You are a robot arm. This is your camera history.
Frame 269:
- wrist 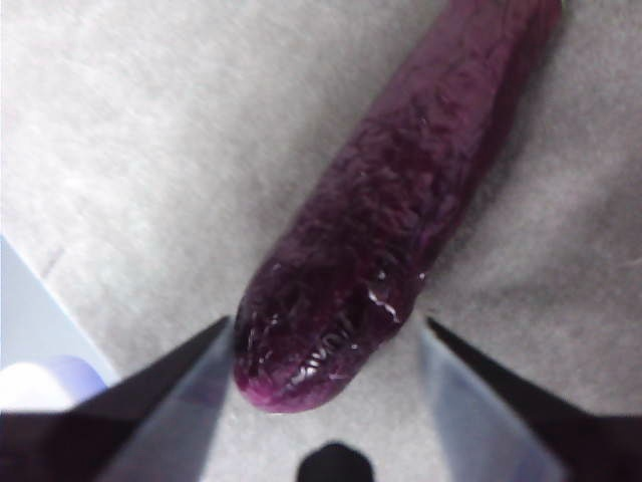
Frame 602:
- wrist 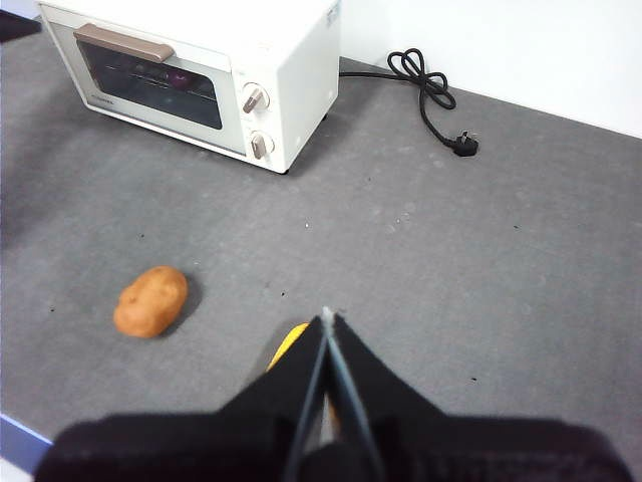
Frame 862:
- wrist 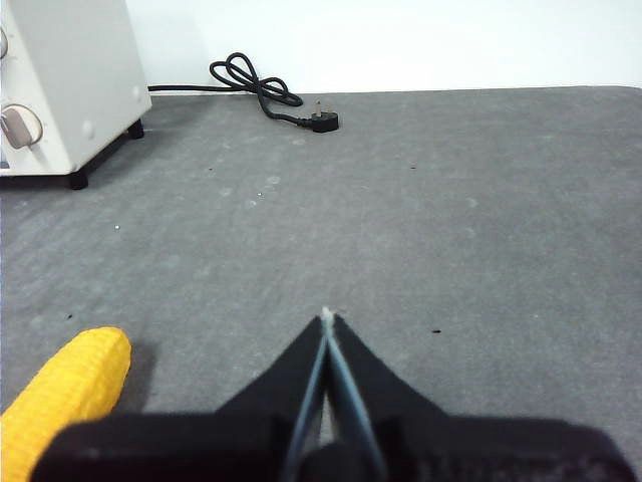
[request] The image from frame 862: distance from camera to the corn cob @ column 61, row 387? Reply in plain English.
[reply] From the lens, the corn cob @ column 61, row 387 is about 21.5 cm away.
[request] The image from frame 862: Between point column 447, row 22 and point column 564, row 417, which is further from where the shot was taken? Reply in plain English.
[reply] Between point column 447, row 22 and point column 564, row 417, the one that lies farther from the camera is point column 447, row 22.
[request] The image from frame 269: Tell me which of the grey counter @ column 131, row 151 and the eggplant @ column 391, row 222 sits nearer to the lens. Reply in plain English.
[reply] For the grey counter @ column 131, row 151 versus the eggplant @ column 391, row 222, closer to the camera is the eggplant.
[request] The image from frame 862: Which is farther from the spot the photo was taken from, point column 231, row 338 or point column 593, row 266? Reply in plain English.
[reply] Of point column 231, row 338 and point column 593, row 266, the one with the larger depth is point column 593, row 266.
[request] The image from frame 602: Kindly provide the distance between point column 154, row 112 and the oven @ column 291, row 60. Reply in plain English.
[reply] Measured in 3D, the distance from point column 154, row 112 to the oven @ column 291, row 60 is 25.4 cm.
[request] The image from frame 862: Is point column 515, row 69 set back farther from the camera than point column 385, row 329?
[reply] yes
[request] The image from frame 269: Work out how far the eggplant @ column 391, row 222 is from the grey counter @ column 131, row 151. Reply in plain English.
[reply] The Euclidean distance from the eggplant @ column 391, row 222 to the grey counter @ column 131, row 151 measures 12.4 cm.
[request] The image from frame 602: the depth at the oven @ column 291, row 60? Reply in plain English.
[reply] The camera sees the oven @ column 291, row 60 at a depth of 55.2 cm.
